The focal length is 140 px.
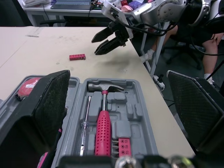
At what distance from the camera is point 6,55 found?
426 mm

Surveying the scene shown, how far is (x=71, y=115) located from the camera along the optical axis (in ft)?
0.763

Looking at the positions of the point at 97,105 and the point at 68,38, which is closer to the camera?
the point at 97,105

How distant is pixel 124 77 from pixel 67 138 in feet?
0.706

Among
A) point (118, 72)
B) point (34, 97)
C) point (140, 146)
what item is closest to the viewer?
point (34, 97)

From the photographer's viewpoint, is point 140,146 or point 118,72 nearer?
point 140,146

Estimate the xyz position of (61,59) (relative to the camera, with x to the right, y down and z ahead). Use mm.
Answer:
(-151, -75, 410)

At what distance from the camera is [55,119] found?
7.2 centimetres

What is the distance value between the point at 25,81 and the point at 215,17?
1.465ft

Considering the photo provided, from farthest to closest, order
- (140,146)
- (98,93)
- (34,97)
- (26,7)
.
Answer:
(26,7)
(98,93)
(140,146)
(34,97)

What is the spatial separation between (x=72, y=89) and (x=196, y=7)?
342 mm

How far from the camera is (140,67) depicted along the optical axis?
41.0 centimetres

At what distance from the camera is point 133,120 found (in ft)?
0.777

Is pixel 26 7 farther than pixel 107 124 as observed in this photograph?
Yes

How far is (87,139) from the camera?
200 mm

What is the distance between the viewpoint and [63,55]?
1.408 feet

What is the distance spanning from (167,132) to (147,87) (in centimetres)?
13.4

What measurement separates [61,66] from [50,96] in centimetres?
33.7

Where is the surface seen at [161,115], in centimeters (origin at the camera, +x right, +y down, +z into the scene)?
(9.5, 6.2, 26.3)

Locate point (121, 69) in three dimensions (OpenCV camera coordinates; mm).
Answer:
(28, -41, 392)

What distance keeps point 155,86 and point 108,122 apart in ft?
0.594

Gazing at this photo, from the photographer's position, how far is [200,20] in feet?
1.064

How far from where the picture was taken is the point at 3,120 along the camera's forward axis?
0.223 metres
